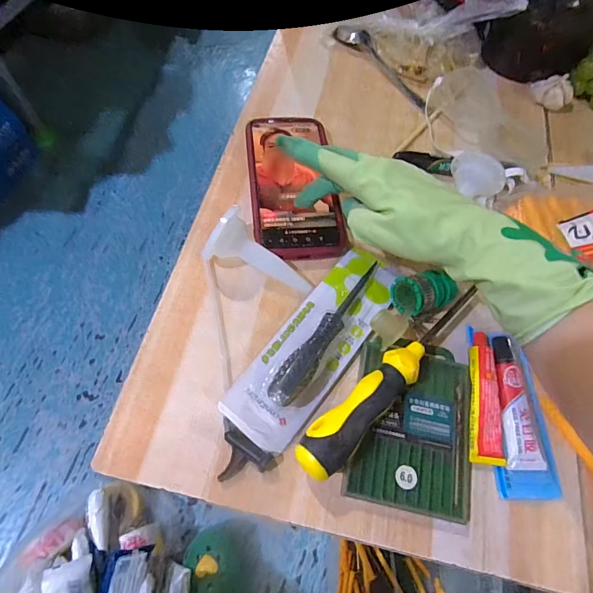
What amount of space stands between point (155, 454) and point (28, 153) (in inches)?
38.23

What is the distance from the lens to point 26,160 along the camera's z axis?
94.5cm

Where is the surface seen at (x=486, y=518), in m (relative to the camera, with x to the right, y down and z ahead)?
(0.134, 0.156, 0.281)

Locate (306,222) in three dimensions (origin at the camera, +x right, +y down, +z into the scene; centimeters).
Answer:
(0.9, -6.7, 35.9)

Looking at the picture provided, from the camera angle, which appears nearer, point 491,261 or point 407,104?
point 491,261

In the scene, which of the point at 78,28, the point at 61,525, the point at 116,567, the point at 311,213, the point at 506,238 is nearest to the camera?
the point at 506,238

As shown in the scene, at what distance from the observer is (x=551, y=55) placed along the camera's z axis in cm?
49.3

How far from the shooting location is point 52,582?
51.6 cm

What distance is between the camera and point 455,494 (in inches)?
10.90

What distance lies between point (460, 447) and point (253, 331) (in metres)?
0.18

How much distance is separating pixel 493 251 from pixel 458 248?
22 mm

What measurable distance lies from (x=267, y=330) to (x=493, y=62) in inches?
18.80

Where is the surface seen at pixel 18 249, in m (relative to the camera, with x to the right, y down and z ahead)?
(-0.605, -0.102, 0.869)

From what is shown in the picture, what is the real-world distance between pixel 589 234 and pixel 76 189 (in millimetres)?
1106

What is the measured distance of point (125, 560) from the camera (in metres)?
0.54

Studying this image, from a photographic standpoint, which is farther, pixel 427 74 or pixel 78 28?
pixel 78 28

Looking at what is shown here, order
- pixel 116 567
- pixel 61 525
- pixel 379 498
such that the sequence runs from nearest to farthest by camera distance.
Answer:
pixel 379 498
pixel 116 567
pixel 61 525

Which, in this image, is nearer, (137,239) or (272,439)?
(272,439)

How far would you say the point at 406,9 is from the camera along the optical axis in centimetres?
50.6

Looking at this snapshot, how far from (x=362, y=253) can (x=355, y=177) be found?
0.284 feet

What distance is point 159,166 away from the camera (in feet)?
3.28

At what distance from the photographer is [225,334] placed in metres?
0.32

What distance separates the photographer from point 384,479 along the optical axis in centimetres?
27.7
